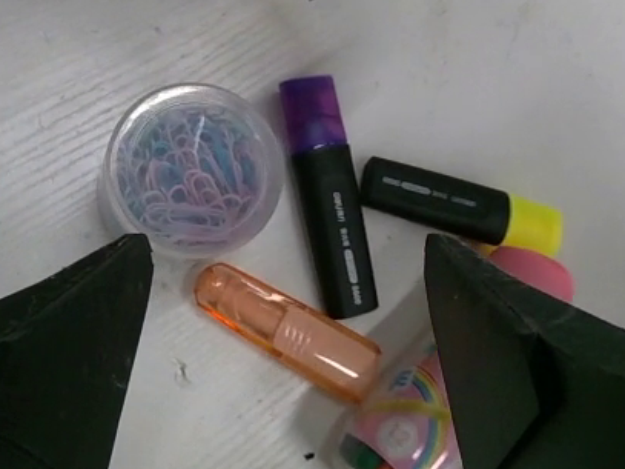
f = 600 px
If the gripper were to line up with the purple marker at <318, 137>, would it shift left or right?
Right.
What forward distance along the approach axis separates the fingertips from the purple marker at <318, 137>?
10 cm.
